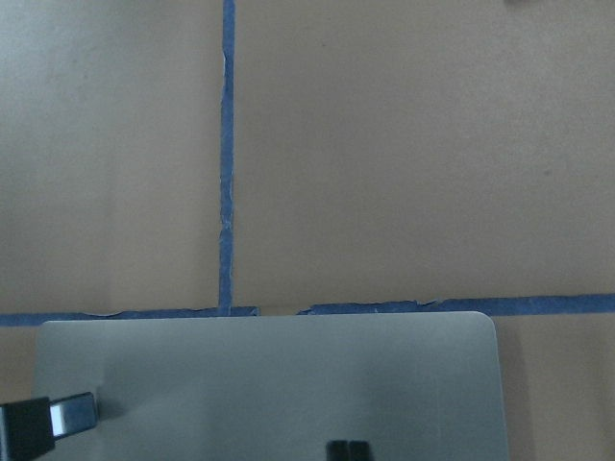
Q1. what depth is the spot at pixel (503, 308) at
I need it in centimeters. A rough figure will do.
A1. Around 25 centimeters.

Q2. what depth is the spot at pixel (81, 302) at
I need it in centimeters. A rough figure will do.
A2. Around 33 centimeters.

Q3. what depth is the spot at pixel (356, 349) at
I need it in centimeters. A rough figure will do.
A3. Around 26 centimeters.

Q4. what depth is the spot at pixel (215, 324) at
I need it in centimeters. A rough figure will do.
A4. Around 29 centimeters.

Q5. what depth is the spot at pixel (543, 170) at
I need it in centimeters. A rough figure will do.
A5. Around 26 centimeters.

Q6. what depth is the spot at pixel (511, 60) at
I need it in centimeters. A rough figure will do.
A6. Around 28 centimeters.

